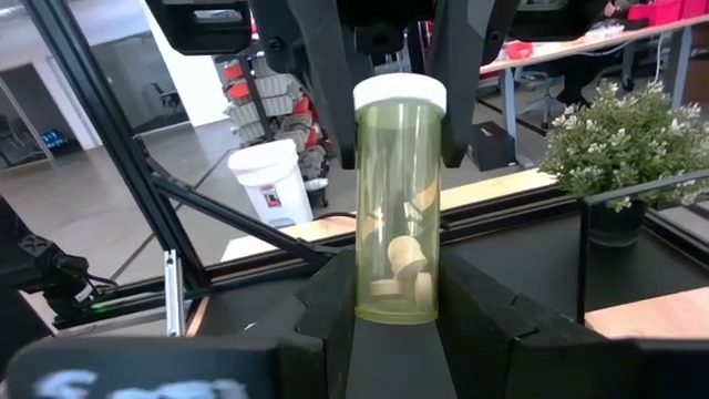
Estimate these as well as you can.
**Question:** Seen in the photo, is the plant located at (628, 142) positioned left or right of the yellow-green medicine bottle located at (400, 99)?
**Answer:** right

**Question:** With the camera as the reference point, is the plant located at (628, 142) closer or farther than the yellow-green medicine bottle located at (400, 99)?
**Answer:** farther

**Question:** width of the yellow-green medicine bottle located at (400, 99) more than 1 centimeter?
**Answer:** yep

